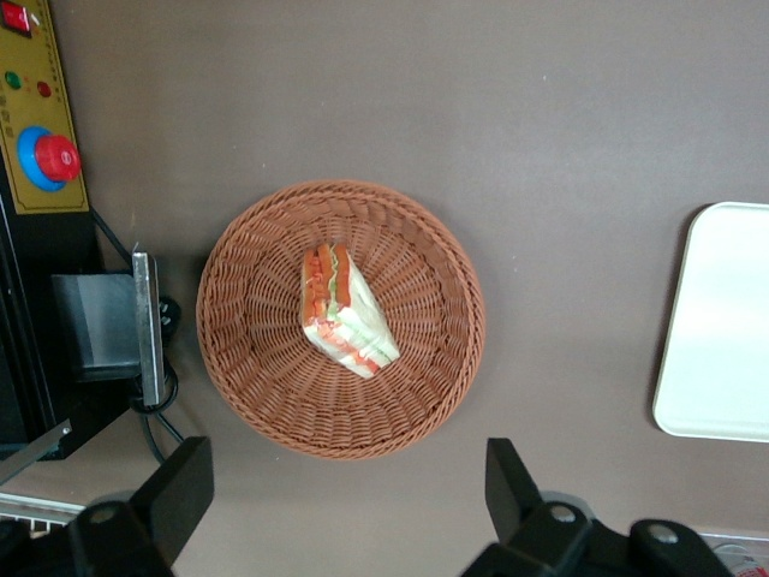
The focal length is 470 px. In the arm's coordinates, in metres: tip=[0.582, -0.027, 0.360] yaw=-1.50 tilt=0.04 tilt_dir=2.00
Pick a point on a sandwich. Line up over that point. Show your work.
Sandwich: pixel (346, 311)
Where the gripper would land: (386, 286)
Gap right in the image ≈ -0.029 m
Gap up in the image ≈ -0.003 m
Image right, in the arm's axes = (cos(yaw), sin(yaw)) = (cos(-1.50), sin(-1.50)) = (0.071, -0.997)
Image up, in the arm's axes = (-sin(yaw), cos(yaw)) = (0.997, 0.071)
Move = gap right × image right + gap up × image up = -0.029 × (0.071, -0.997) + (-0.003) × (0.997, 0.071) = (-0.005, 0.029) m
Target = tip + move = (0.582, -0.027) + (-0.005, 0.029) = (0.577, 0.002) m
Length of the move = √((-0.005)² + 0.029²) = 0.029 m
Lined up already (within 0.02 m)? 0.029 ≥ 0.02, so no
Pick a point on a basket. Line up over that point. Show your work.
Basket: pixel (245, 360)
Where the gripper would land: (386, 286)
Gap right in the image ≈ -0.157 m
Gap up in the image ≈ -0.081 m
Image right, in the arm's axes = (cos(yaw), sin(yaw)) = (cos(-1.50), sin(-1.50)) = (0.071, -0.997)
Image up, in the arm's axes = (-sin(yaw), cos(yaw)) = (0.997, 0.071)
Move = gap right × image right + gap up × image up = -0.157 × (0.071, -0.997) + (-0.081) × (0.997, 0.071) = (-0.092, 0.151) m
Target = tip + move = (0.582, -0.027) + (-0.092, 0.151) = (0.490, 0.124) m
Length of the move = √((-0.092)² + 0.151²) = 0.177 m
Lined up already (within 0.02 m)? 0.177 ≥ 0.02, so no
